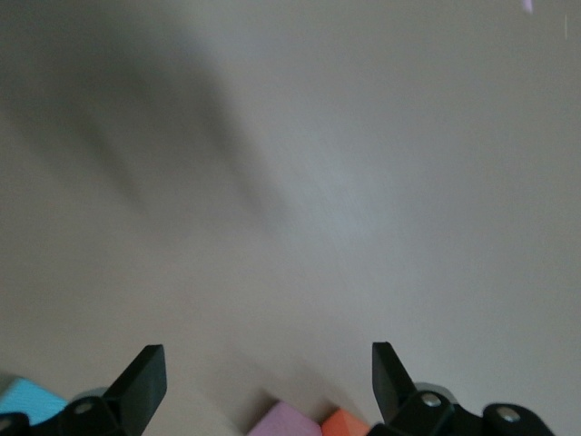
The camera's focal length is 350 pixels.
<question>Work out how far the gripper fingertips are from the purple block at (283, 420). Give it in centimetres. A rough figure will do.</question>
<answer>26 cm.</answer>
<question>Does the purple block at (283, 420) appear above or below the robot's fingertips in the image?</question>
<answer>Below.</answer>
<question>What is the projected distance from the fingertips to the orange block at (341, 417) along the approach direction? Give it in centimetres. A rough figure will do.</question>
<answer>19 cm.</answer>
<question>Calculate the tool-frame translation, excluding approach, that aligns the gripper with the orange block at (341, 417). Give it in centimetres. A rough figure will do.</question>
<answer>7 cm to the right and 18 cm down.</answer>
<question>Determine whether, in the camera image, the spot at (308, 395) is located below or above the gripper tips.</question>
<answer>Below.</answer>
